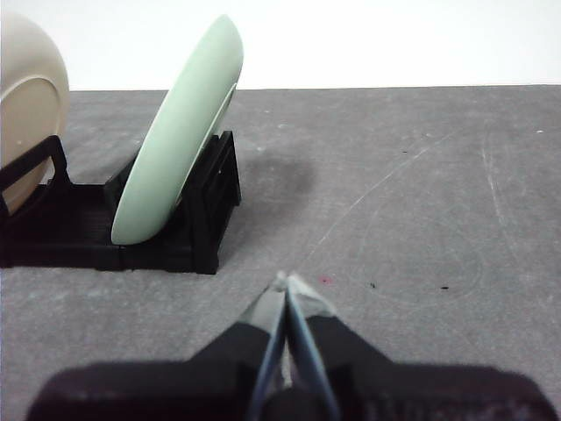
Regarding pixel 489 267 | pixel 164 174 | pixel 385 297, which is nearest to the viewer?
pixel 164 174

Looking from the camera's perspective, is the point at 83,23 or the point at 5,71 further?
the point at 83,23

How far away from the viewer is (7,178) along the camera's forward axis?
329 mm

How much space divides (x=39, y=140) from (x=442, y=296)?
14.77 inches

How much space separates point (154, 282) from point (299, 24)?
1.796ft

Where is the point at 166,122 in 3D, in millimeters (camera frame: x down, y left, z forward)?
(-51, 71, 230)

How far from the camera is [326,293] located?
29.8 centimetres

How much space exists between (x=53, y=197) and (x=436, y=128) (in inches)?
18.92

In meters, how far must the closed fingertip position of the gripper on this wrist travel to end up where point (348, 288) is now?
0.18

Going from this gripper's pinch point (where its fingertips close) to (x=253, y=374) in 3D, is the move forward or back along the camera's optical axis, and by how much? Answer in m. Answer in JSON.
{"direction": "back", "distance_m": 0.061}

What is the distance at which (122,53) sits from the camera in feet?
2.44

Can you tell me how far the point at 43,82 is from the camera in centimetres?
33.4

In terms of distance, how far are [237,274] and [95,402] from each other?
0.886ft

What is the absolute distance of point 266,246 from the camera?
0.35 meters

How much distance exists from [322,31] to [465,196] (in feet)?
1.42

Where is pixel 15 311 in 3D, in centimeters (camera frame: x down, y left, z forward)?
(7.6, 20.2, 29.5)

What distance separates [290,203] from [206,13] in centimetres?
46.5

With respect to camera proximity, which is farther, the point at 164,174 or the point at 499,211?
the point at 499,211

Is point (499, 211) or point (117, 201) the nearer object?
point (117, 201)

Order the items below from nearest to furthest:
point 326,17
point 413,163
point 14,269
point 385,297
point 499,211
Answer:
point 385,297 → point 14,269 → point 499,211 → point 413,163 → point 326,17

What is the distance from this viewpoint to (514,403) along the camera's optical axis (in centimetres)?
5.4

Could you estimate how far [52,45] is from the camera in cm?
34.2

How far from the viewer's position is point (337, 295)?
0.30 metres

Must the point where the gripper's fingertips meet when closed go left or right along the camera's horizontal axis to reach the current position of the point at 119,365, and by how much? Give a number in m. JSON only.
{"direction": "left", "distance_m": 0.024}

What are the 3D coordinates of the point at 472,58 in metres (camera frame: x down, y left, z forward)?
(-0.262, -0.319, 0.688)

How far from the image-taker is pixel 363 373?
0.06 m

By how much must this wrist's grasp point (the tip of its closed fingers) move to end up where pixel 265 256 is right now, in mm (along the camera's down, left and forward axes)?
(15, 19, 205)
